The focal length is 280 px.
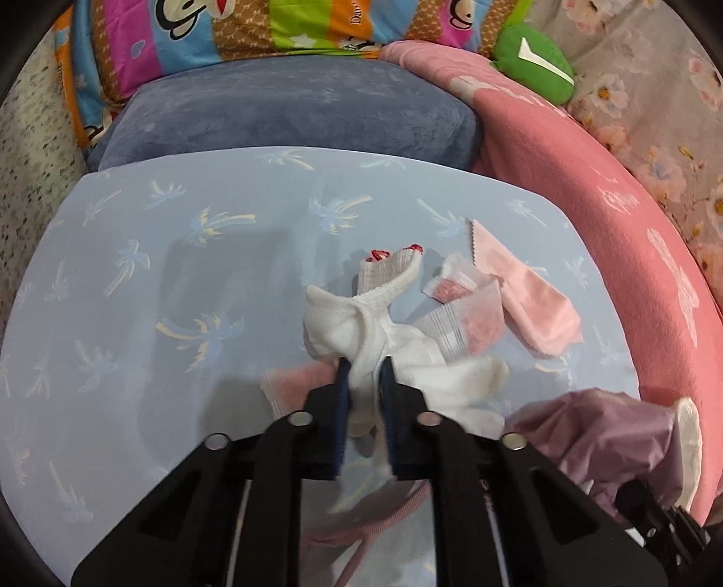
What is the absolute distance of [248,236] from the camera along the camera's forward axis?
0.177 meters

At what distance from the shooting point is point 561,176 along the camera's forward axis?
0.351 meters

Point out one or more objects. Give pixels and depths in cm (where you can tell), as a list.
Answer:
- small torn sachet (457, 289): 17.2 cm
- green plush (533, 63)
- pink cloth (529, 298): 18.4 cm
- grey-blue cushion (294, 109): 32.9 cm
- light blue palm-print board (136, 271): 14.7 cm

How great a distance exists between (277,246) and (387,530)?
0.183 m

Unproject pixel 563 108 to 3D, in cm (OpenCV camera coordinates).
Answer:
(77.5, -74.3, 70.3)

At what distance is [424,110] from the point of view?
42.5 cm

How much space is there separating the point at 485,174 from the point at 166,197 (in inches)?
22.89

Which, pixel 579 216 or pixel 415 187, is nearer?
pixel 415 187

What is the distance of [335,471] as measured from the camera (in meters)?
0.064

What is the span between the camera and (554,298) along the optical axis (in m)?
0.177

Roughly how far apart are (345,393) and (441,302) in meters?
0.105

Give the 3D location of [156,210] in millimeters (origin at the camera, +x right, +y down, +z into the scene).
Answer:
(-179, -72, 176)

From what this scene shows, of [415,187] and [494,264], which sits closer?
[494,264]

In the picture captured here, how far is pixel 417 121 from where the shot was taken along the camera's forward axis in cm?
42.7

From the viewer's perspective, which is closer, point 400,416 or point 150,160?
point 400,416

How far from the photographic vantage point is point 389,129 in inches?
16.33

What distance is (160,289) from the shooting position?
14.5 centimetres

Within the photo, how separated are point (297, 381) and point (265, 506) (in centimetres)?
8.8
